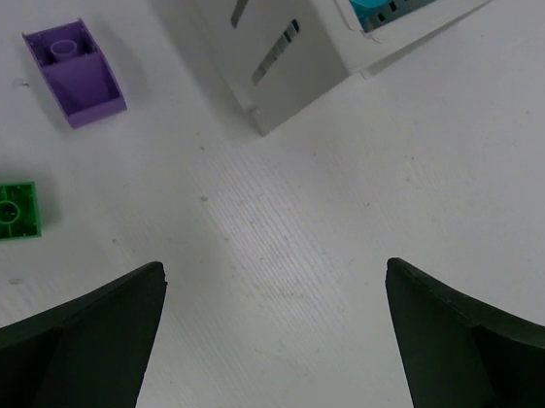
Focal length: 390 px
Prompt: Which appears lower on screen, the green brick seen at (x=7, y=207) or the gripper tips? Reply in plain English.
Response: In the 2D image, the gripper tips appear lower than the green brick seen at (x=7, y=207).

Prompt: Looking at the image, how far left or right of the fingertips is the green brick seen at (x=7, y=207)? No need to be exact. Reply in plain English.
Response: 15 cm left to line up with the green brick seen at (x=7, y=207).

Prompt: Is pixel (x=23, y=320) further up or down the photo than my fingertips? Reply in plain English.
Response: Pixel (x=23, y=320) is further down in the photo.

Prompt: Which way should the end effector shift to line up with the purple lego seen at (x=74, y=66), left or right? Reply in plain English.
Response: My answer: left.

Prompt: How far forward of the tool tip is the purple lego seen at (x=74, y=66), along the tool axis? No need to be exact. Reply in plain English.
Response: 12 cm or so.

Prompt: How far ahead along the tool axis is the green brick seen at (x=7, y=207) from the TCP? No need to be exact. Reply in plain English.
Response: 6 cm in the pointing direction.

